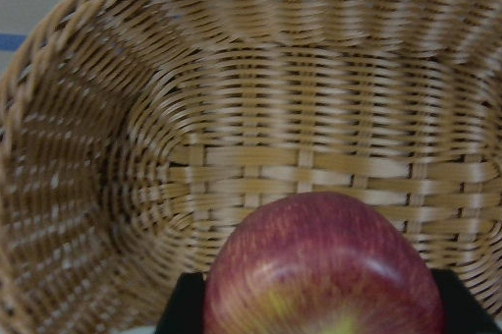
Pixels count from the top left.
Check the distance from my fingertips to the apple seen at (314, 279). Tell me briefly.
The distance separating the apple seen at (314, 279) from the fingertips is 3.7 centimeters.

